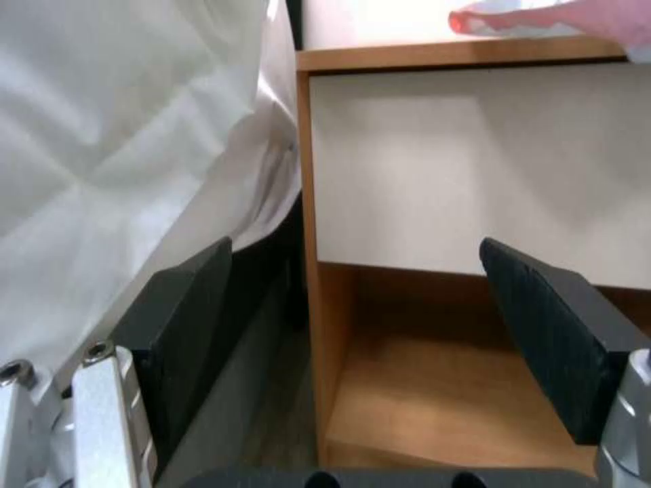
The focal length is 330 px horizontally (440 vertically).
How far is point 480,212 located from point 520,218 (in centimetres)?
3.4

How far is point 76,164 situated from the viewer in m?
0.127

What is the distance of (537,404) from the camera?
48.1 cm

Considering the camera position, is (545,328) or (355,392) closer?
(545,328)

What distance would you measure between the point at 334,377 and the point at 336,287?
0.107m

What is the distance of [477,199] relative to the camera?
30.3 centimetres

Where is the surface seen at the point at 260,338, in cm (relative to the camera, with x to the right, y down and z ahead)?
(-11.1, 12.0, 55.6)

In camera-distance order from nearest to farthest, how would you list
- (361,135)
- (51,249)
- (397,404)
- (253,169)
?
1. (51,249)
2. (361,135)
3. (253,169)
4. (397,404)

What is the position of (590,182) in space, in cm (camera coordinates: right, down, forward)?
(22.1, -3.8, 27.6)

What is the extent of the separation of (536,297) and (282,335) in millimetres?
616

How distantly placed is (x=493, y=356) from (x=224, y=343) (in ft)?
1.434

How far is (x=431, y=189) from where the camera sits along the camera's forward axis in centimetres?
31.1

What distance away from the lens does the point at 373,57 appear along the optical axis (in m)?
0.273

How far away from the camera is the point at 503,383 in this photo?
1.676ft

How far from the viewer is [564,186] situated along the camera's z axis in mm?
282

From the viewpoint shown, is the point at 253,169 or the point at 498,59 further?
the point at 253,169

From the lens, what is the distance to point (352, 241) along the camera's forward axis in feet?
1.148

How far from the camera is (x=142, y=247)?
0.509ft

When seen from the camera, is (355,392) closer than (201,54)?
No

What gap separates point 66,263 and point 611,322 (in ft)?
0.572

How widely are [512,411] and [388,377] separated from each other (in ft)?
0.587

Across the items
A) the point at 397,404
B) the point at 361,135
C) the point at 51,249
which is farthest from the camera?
the point at 397,404

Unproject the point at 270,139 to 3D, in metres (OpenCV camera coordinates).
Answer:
(-0.066, -0.092, 0.396)
